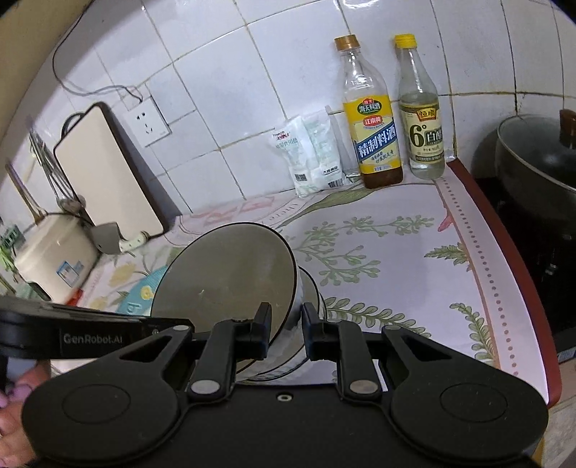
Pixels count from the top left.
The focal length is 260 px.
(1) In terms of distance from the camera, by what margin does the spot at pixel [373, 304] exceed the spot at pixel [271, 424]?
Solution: Around 248 millimeters deeper.
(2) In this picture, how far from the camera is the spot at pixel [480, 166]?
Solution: 420 millimeters or so.
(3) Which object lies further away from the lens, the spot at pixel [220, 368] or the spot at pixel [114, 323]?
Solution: the spot at pixel [114, 323]
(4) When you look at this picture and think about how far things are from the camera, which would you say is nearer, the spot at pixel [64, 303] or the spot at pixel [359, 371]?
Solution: I'd say the spot at pixel [359, 371].
